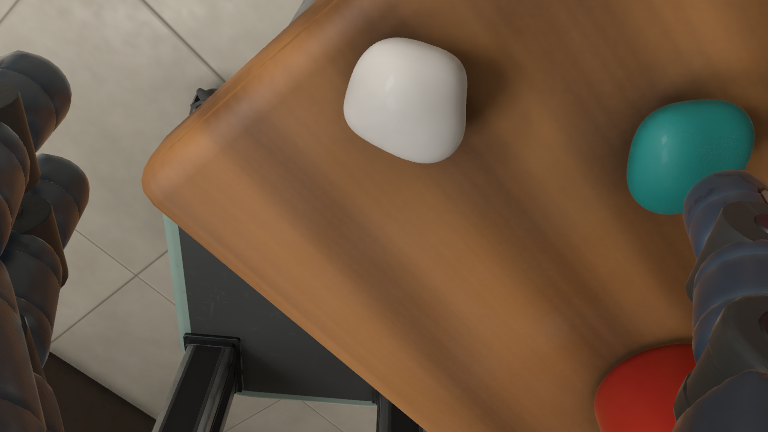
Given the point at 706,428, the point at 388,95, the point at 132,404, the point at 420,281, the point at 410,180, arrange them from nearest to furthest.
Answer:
the point at 706,428 → the point at 388,95 → the point at 410,180 → the point at 420,281 → the point at 132,404

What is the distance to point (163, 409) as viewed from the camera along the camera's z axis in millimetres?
924

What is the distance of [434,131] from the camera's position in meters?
0.15

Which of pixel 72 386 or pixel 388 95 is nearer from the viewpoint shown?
pixel 388 95

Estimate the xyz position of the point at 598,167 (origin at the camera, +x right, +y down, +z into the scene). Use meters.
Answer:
(0.067, -0.015, 0.183)

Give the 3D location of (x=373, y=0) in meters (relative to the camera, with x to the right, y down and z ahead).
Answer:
(-0.003, -0.059, 0.159)

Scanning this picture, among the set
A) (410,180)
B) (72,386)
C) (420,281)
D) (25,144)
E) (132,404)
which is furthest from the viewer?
(132,404)

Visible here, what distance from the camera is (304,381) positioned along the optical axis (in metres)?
1.11

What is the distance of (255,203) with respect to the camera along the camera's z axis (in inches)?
7.66

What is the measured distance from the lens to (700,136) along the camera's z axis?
0.15 metres

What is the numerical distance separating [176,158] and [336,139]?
53 mm

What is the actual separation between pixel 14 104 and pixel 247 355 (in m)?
1.04

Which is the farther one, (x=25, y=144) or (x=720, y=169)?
(x=720, y=169)

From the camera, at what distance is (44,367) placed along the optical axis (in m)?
1.43

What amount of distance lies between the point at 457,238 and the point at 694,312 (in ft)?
0.34

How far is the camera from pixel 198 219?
0.652ft

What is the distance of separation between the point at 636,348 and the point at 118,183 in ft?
3.80

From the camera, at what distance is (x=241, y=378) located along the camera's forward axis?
1103 mm

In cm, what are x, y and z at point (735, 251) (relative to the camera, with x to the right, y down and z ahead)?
(6.0, 0.6, 10.0)

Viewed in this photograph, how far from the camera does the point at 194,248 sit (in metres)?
0.95

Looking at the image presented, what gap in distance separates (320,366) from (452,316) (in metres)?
0.91

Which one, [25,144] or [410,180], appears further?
[410,180]

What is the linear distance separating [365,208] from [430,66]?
0.06 metres
